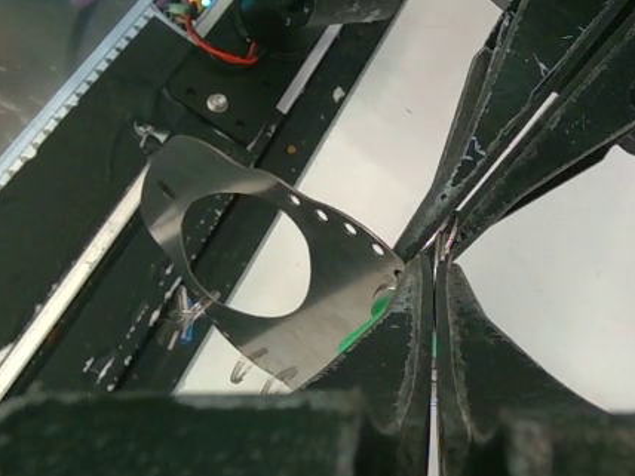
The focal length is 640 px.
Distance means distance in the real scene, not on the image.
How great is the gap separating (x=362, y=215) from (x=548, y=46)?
382 millimetres

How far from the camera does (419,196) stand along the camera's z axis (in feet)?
1.759

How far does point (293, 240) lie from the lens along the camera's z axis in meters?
0.487

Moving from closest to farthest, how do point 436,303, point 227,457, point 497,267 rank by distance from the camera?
1. point 227,457
2. point 436,303
3. point 497,267

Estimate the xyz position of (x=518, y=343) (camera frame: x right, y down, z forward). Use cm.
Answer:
(17.6, 9.3, 54.4)

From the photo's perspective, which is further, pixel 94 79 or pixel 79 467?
pixel 94 79

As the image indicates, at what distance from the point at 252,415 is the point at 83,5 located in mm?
484

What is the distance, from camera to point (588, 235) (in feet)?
1.974

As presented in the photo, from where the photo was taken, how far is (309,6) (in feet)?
1.274

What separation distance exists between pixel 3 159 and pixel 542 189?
0.359m

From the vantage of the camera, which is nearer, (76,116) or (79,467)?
(79,467)

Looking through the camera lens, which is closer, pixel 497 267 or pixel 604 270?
pixel 497 267

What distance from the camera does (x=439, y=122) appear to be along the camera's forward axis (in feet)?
1.840

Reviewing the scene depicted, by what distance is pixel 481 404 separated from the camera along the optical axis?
0.069m

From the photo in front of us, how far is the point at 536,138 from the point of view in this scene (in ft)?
0.459

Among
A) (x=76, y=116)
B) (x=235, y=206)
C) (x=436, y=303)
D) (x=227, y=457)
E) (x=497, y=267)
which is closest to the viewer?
(x=227, y=457)

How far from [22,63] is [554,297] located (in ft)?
1.492

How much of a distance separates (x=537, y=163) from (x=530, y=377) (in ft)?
0.251

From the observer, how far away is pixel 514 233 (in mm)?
567

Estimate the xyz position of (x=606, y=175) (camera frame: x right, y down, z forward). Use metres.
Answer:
(0.302, -0.065, 0.627)

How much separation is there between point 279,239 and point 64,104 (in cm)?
16.5

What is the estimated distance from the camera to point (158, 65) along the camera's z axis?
472 millimetres

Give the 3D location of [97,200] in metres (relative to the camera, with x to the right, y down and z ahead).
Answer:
(-0.137, -0.025, 0.441)
